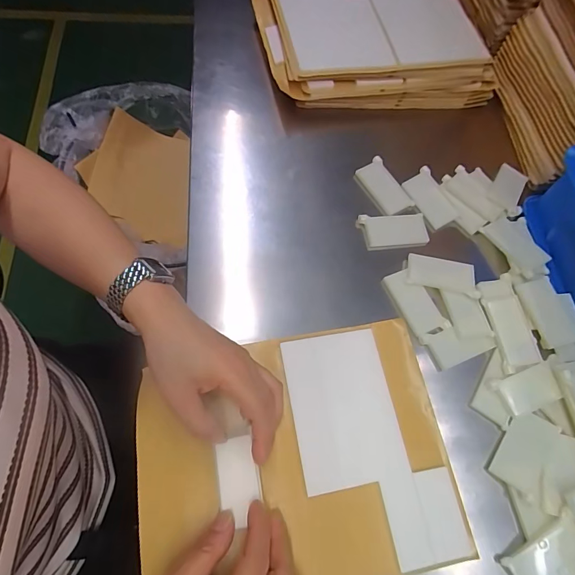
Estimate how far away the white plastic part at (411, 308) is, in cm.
40.2
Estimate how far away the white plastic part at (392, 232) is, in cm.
43.9
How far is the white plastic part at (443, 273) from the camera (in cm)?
41.5
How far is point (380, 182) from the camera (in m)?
0.455
